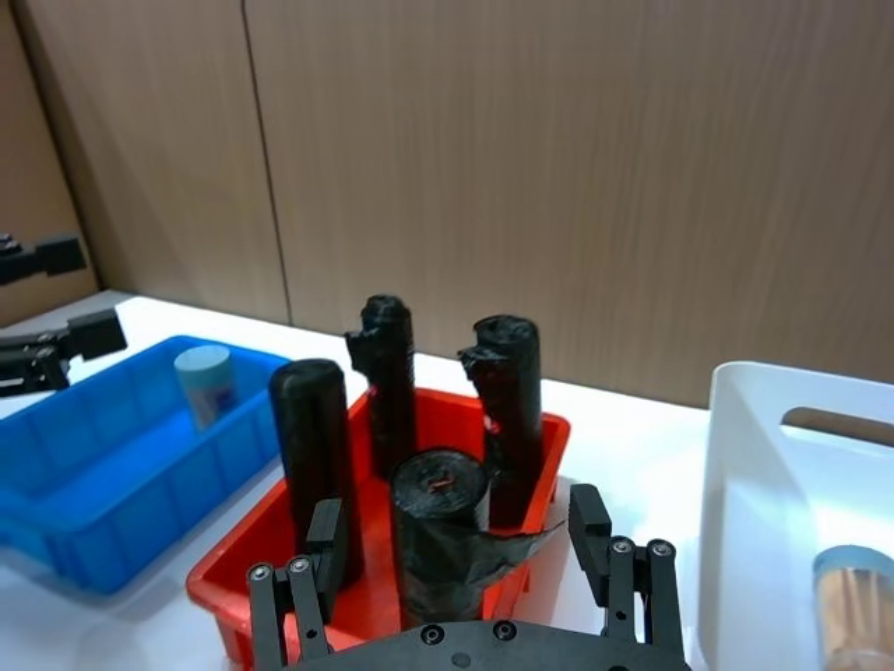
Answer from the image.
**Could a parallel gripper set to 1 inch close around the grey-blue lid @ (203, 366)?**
Nope.

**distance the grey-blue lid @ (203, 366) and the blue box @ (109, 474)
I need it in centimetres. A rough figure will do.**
Roughly 13 centimetres.

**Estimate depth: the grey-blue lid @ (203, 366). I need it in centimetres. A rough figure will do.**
Roughly 50 centimetres.

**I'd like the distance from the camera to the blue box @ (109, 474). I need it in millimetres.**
Roughly 491 millimetres.

